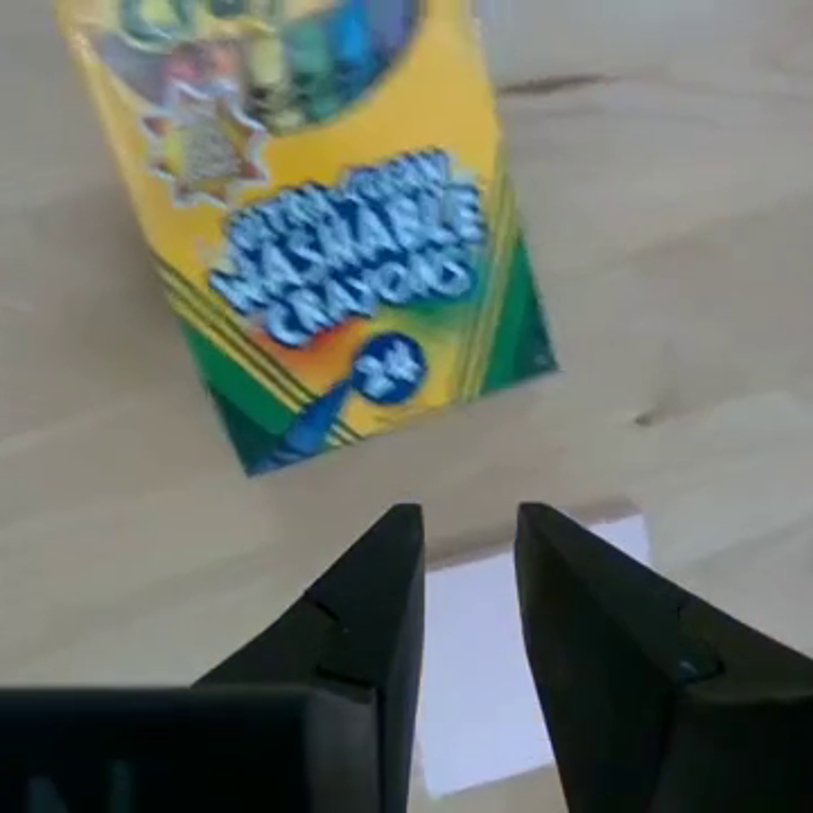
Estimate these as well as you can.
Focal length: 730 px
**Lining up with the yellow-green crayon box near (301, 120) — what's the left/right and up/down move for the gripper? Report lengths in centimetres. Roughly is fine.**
3 left, 6 up

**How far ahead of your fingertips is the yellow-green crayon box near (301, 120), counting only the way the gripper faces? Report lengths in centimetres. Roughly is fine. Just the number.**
4

